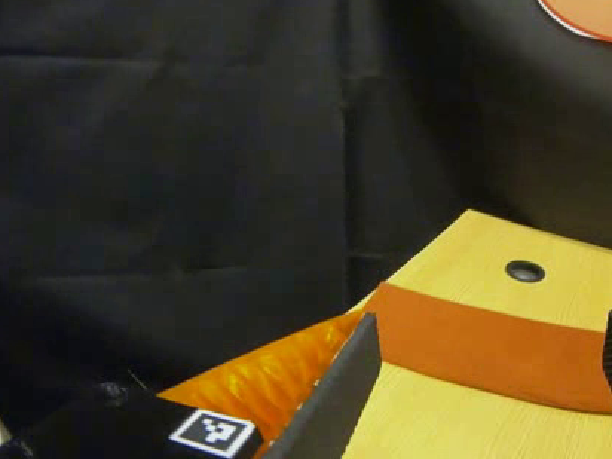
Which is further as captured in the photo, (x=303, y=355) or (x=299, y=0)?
(x=299, y=0)

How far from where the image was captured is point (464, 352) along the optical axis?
0.42 m

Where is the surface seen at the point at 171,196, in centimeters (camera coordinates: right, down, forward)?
(-18.8, -4.0, 64.4)

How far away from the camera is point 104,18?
0.51m

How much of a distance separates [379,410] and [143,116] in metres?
0.47

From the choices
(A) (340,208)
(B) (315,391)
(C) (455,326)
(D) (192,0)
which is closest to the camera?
(B) (315,391)

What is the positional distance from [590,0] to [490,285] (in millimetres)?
430

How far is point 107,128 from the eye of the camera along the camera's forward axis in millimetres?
575

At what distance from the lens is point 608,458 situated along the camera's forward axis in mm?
292

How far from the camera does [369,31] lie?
0.63m

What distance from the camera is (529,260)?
1.899 ft

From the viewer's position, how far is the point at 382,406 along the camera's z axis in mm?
376

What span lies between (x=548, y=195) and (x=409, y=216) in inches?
9.17

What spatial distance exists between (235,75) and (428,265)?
0.37 m

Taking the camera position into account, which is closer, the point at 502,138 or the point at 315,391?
the point at 315,391

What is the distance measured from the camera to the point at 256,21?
1.894 feet

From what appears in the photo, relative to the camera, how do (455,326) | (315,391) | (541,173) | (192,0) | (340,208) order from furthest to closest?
(340,208) > (541,173) > (192,0) > (455,326) > (315,391)

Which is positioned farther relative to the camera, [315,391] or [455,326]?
[455,326]

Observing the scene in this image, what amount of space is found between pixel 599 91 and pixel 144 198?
623 millimetres

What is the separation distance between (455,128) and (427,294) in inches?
11.84

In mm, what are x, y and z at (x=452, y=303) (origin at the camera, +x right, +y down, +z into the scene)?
(151, 94, 496)

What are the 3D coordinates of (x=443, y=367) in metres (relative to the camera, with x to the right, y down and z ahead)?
(0.112, 0.146, 0.409)

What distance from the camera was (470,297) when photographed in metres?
0.51
